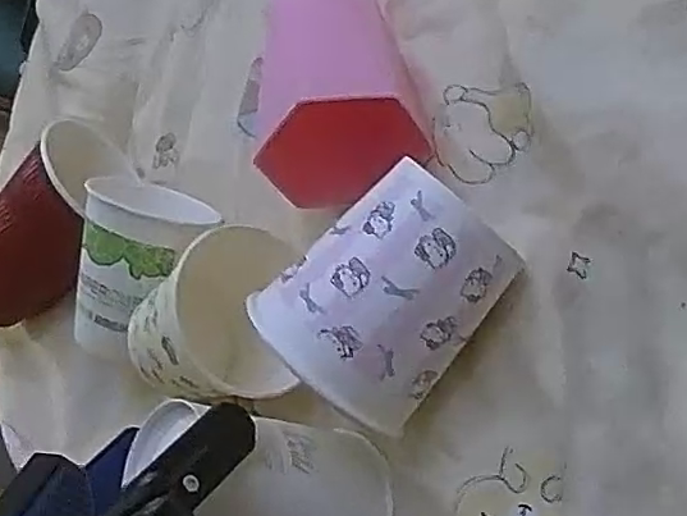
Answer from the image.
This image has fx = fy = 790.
Please check if the cartoon-print cup seen at (403, 281)'s width goes beyond 16 centimetres.

no

